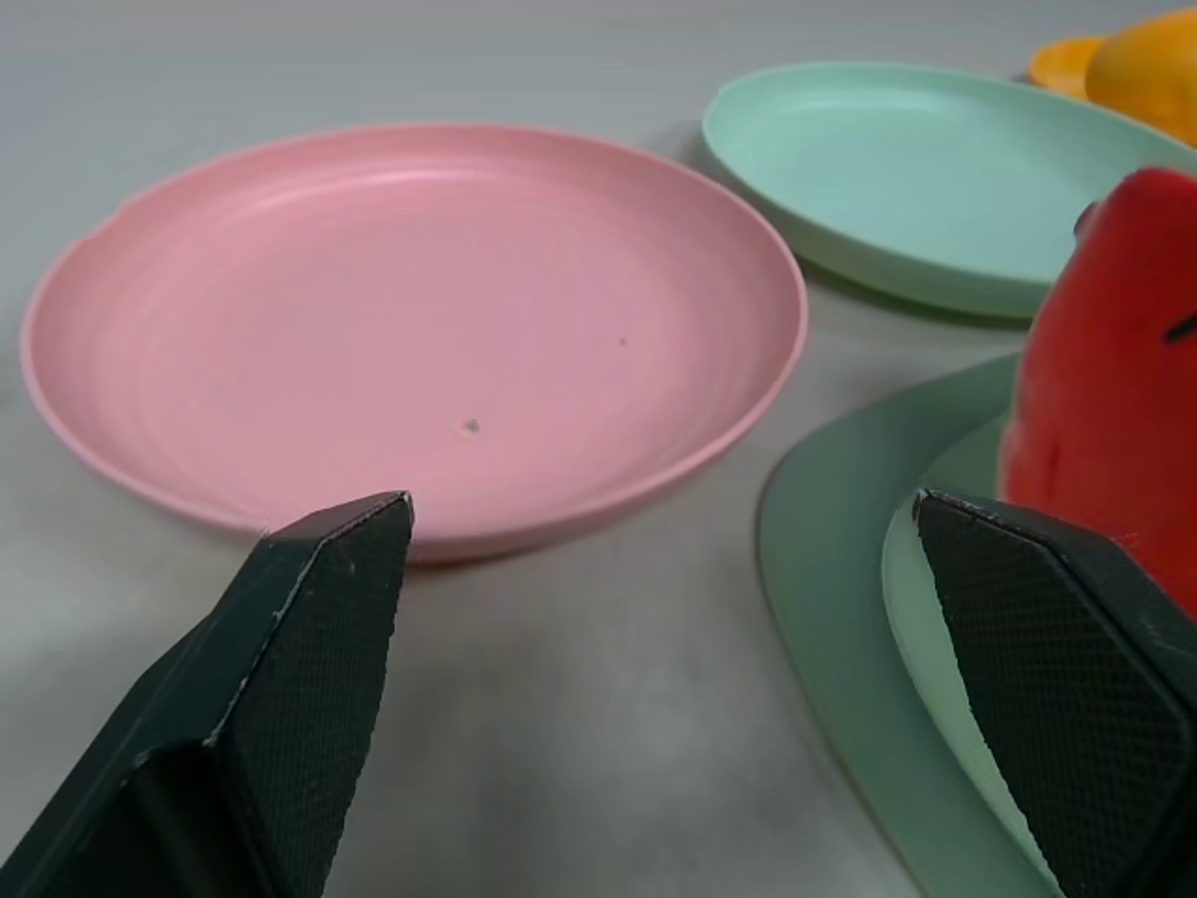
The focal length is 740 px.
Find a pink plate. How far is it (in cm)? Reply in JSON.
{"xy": [414, 318], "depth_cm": 22.1}
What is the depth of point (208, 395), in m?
0.188
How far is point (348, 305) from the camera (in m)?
0.223
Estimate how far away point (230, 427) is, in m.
0.181
